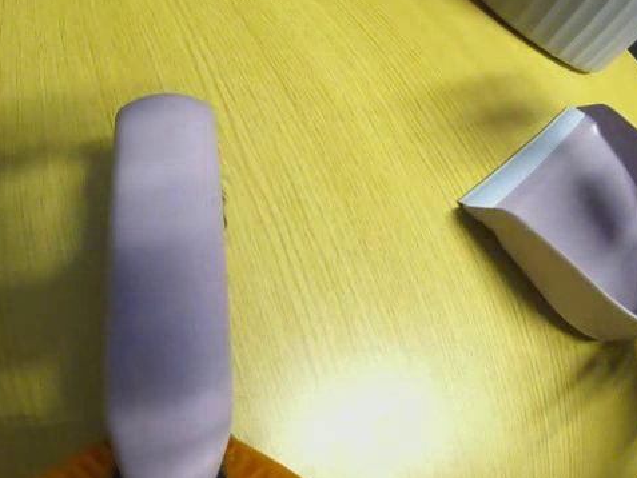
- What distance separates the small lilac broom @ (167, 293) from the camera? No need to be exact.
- 104 millimetres
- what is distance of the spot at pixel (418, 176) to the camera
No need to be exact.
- 236 millimetres
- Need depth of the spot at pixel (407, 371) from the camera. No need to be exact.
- 196 millimetres
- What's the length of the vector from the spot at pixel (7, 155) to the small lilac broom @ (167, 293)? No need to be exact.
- 135 millimetres
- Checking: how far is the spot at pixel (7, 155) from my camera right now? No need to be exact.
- 160 millimetres
